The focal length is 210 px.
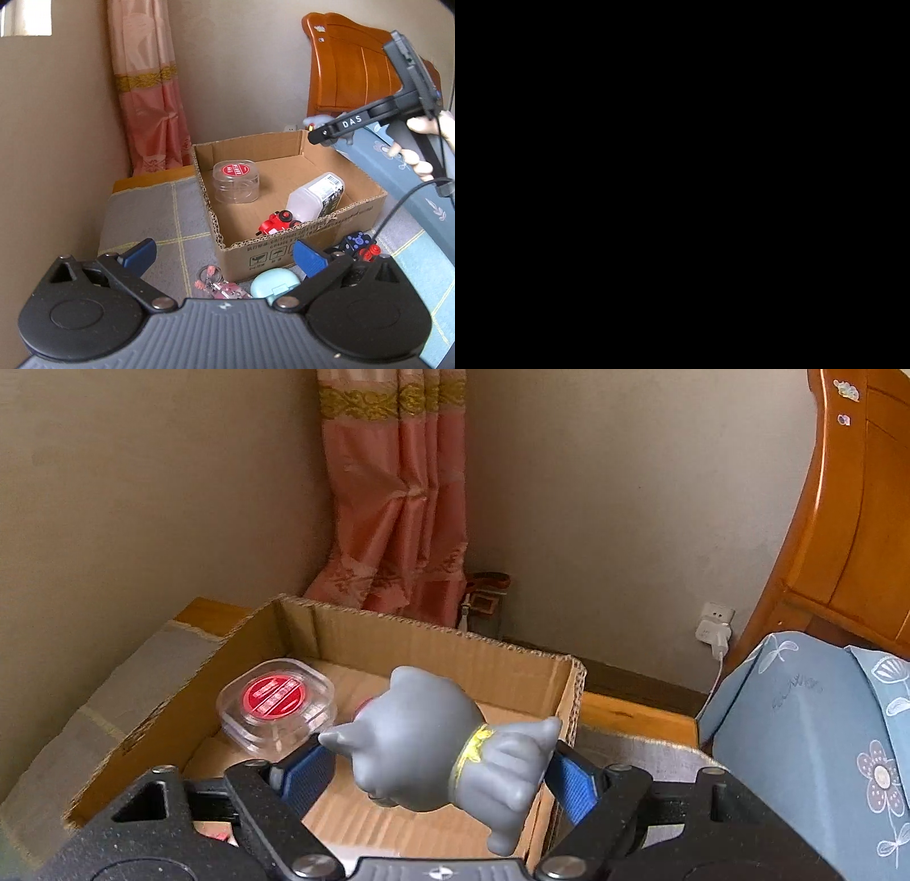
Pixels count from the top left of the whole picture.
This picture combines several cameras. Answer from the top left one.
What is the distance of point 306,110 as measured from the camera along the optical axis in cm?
114.0

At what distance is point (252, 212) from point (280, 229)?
0.234 feet

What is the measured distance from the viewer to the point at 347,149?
2.604 feet

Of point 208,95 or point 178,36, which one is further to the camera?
point 208,95

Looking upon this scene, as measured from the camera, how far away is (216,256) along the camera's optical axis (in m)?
0.267

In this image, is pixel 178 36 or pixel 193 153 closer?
pixel 193 153

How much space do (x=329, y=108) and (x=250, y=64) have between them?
0.463 m

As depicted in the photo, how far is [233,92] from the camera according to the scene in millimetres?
1003

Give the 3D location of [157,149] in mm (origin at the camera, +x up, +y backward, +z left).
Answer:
(147, -726, 241)

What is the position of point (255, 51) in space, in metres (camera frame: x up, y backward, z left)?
(0.699, -0.891, -0.155)

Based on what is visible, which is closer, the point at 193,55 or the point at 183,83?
the point at 193,55

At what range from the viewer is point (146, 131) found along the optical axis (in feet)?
2.343

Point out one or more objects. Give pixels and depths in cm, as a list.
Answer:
- red car (276, 222): 26.3 cm

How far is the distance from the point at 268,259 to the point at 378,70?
4.493 feet

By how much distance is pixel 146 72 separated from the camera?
56.0cm

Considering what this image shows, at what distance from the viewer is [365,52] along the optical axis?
0.830m

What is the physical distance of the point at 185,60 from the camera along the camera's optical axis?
2.798 feet

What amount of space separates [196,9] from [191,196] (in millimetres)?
914
